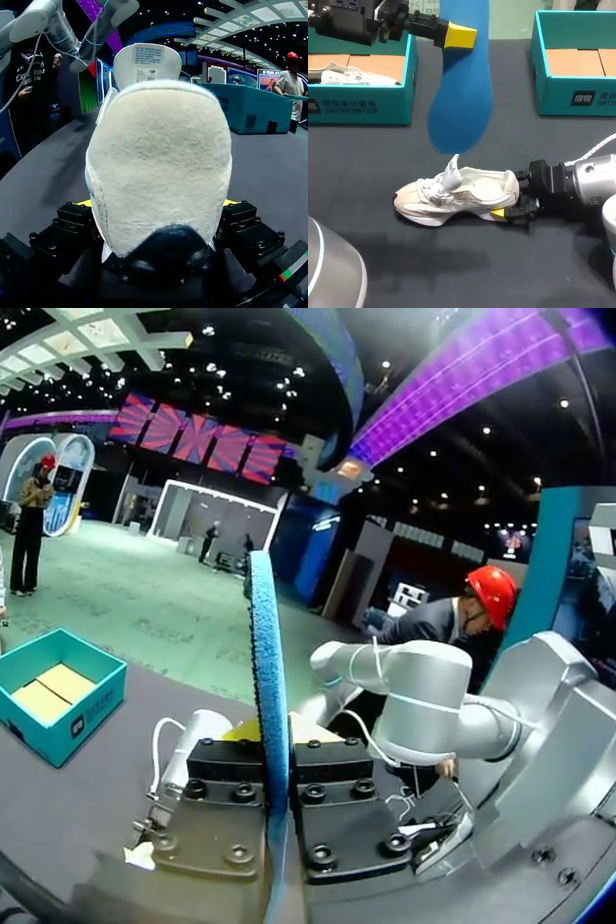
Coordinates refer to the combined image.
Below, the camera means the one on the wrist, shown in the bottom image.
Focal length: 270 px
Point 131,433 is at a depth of 4.8 metres.
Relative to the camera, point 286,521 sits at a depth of 6.7 metres.
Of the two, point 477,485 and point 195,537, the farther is point 195,537.
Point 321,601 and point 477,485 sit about 5.0 metres from each other.
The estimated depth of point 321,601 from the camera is 6.6 metres.
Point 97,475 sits 4.9 metres from the camera.
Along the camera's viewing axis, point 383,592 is 6.3 metres out.
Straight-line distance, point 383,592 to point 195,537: 5.1 metres.
